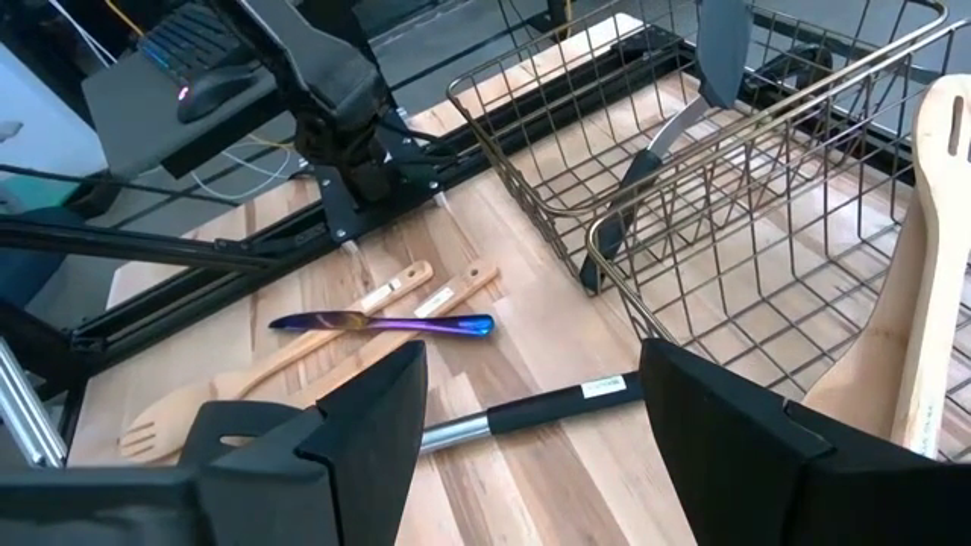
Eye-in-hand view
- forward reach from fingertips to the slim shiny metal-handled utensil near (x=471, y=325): 25.1 centimetres
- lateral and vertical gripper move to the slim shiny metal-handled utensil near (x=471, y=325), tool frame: 2.9 centimetres left and 11.9 centimetres down
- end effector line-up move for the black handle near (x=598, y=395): 5.6 centimetres right and 12.9 centimetres down
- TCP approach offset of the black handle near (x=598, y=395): 17.1 centimetres
